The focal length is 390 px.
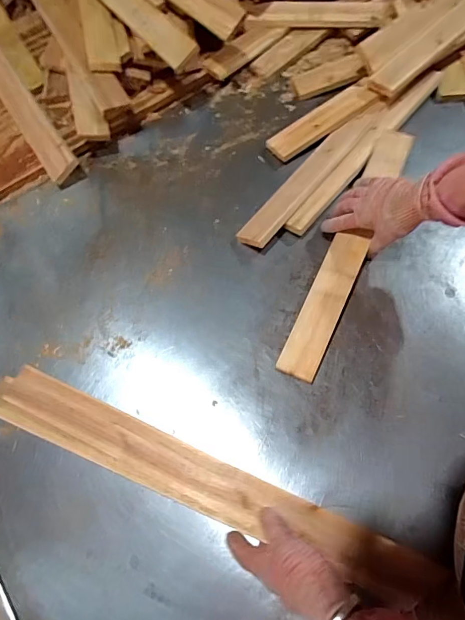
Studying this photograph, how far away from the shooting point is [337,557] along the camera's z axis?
446 millimetres

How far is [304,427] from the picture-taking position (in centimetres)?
57.2

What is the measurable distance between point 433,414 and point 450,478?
0.284 feet

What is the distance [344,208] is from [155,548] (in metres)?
0.58

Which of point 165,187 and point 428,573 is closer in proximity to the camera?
point 428,573

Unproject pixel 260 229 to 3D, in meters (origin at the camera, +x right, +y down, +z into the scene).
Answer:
(0.048, -0.136, 0.680)

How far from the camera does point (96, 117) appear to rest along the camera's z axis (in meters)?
0.76

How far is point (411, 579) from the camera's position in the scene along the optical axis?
42.8 centimetres

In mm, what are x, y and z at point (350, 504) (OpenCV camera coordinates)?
(159, 264, 522)

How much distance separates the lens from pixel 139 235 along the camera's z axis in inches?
28.84

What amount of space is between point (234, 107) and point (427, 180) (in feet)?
1.56

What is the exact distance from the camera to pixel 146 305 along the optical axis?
671 millimetres

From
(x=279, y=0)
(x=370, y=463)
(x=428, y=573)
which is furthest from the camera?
(x=279, y=0)

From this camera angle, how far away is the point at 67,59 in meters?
0.83

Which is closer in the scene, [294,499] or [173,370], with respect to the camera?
[294,499]

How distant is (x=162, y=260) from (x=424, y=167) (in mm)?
527

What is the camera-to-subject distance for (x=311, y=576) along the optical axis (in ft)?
1.29

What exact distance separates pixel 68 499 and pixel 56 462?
55 mm

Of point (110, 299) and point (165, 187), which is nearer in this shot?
point (110, 299)

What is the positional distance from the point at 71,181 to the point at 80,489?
568 millimetres

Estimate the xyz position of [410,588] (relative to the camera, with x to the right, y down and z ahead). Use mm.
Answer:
(198, 310, 422)

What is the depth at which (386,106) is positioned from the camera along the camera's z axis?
749 mm

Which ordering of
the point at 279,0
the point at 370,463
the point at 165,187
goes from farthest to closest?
the point at 279,0 → the point at 165,187 → the point at 370,463
